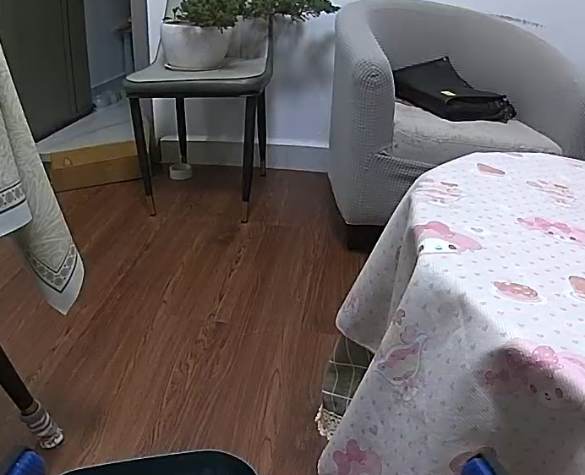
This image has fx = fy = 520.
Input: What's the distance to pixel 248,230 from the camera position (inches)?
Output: 59 in.
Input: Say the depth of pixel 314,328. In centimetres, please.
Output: 110 cm.
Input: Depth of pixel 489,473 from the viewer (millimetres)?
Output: 97 mm.
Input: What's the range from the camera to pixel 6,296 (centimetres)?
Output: 116 cm.
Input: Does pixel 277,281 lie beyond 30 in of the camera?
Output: Yes.
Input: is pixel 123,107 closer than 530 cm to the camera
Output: Yes.
